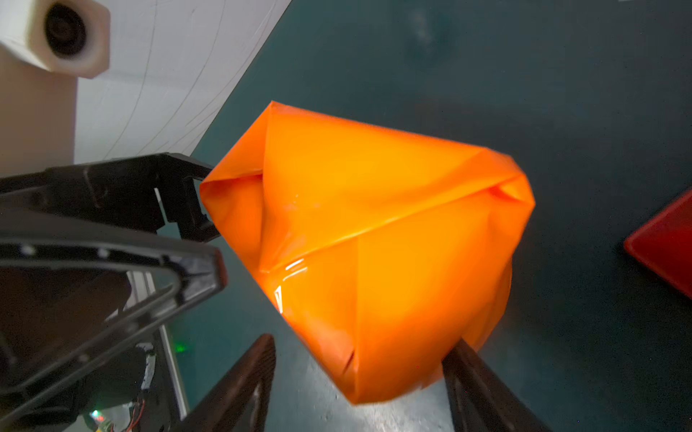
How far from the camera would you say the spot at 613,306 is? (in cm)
approx. 14.8 centimetres
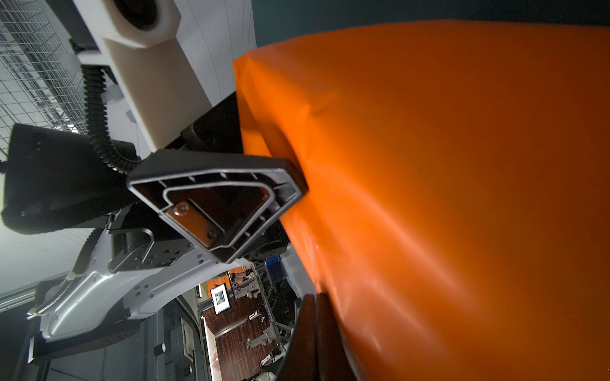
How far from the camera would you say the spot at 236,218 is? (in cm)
approx. 11.1 centimetres
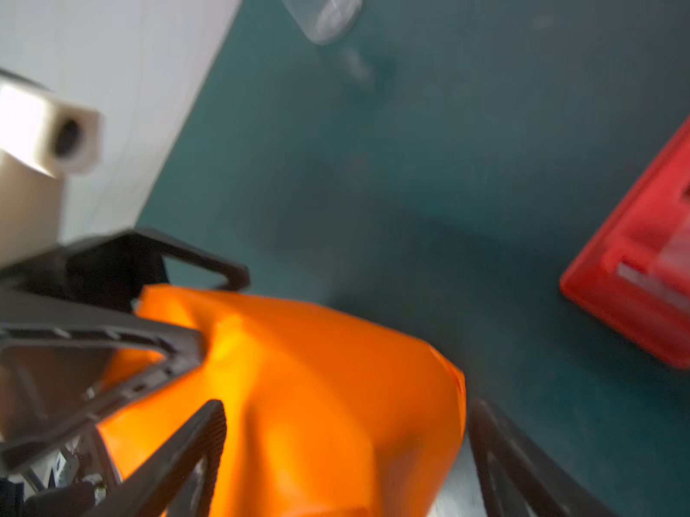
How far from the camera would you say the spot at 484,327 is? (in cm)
approx. 19.2 centimetres
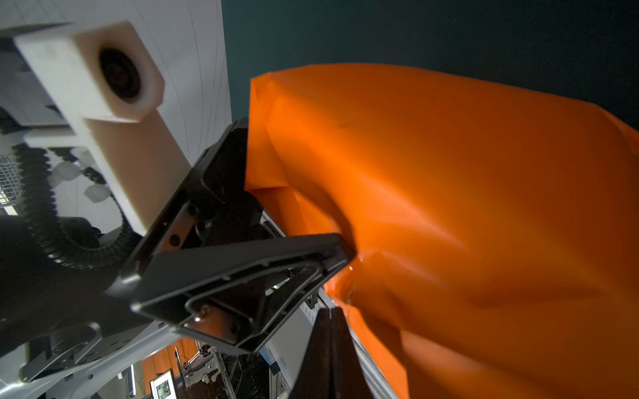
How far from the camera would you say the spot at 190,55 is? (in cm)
approx. 47.9 centimetres
